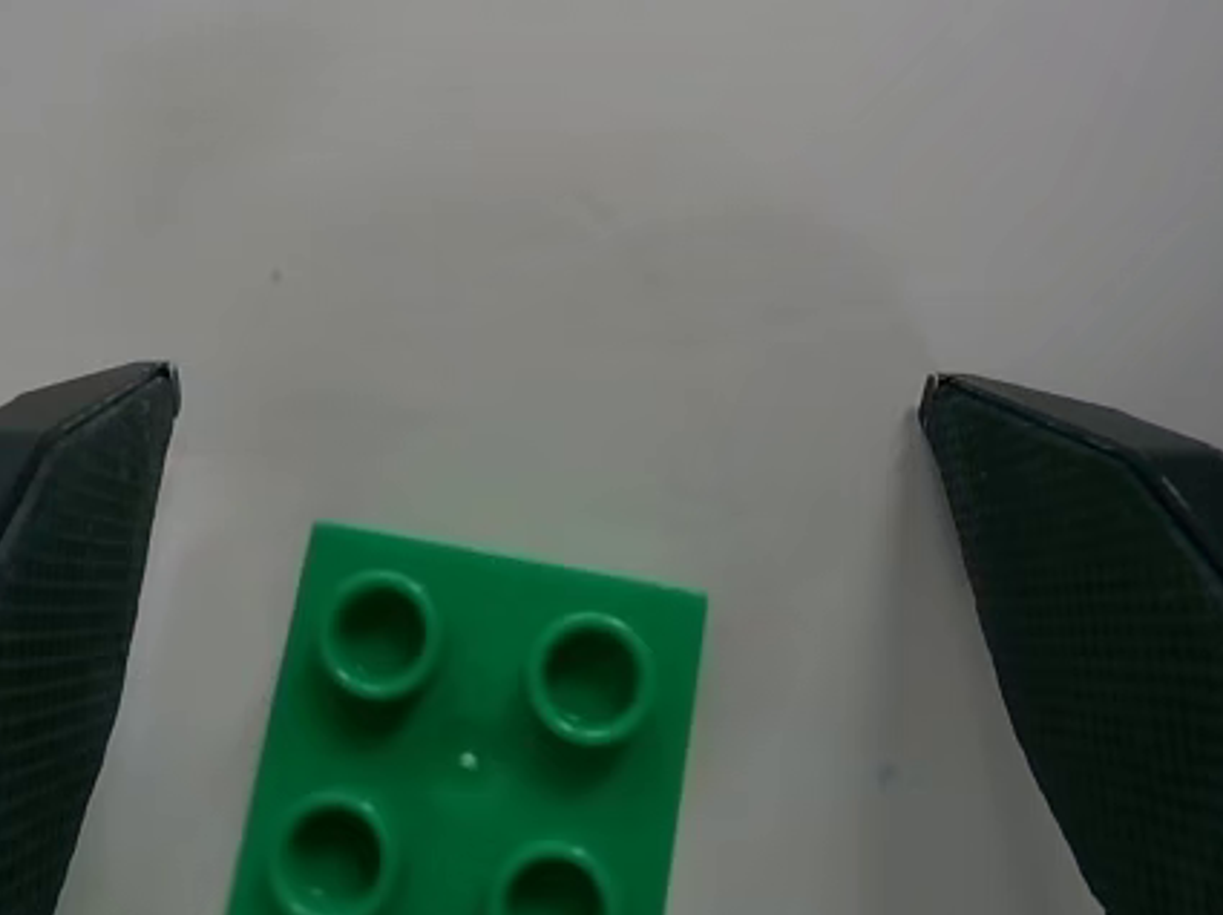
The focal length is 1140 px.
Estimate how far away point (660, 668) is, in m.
0.082
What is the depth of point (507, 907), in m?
0.077
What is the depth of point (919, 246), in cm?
10.7
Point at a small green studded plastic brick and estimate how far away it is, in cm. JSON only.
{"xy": [467, 804], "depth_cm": 8.0}
